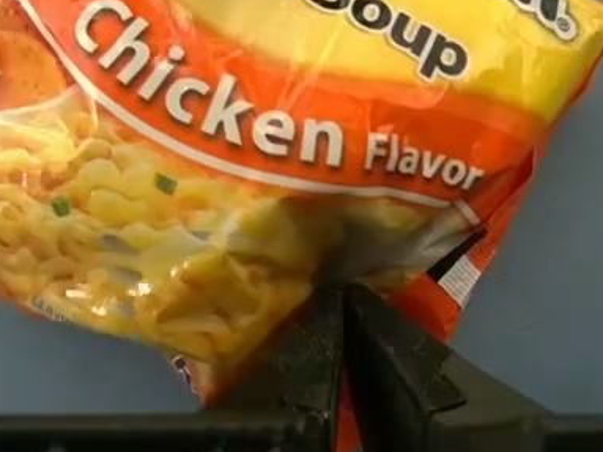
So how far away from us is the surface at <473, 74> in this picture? The range from the camera to the surface at <473, 74> is 84 mm.
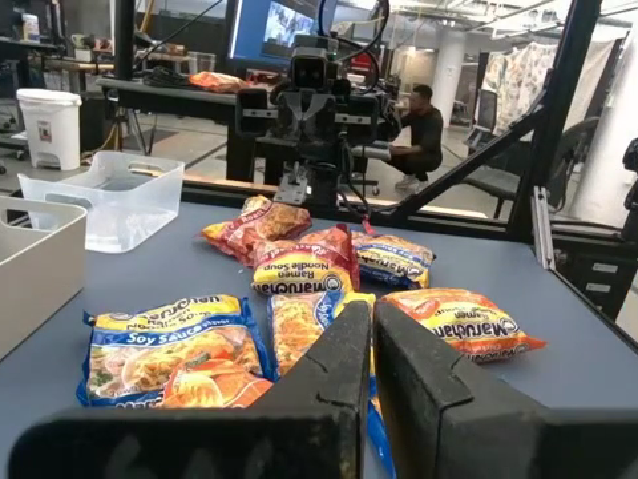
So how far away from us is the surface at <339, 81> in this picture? The range from the camera to the surface at <339, 81> is 579 mm.
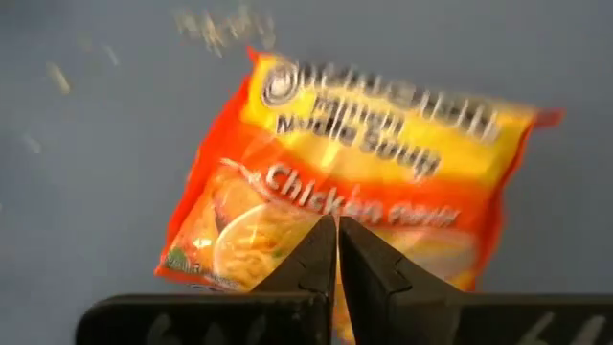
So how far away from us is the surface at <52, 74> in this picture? The range from the camera to the surface at <52, 74> is 195 mm.
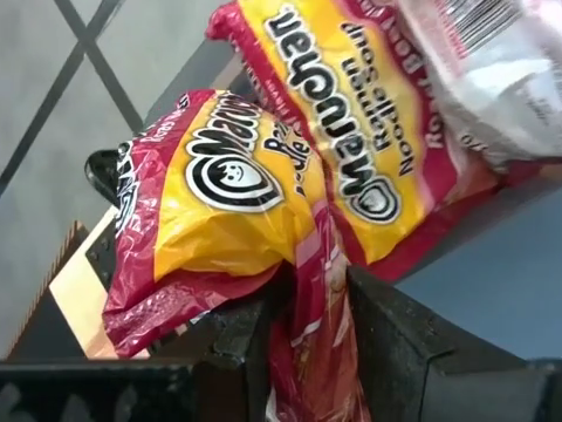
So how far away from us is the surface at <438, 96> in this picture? The range from the camera to the surface at <438, 96> is 151 mm.
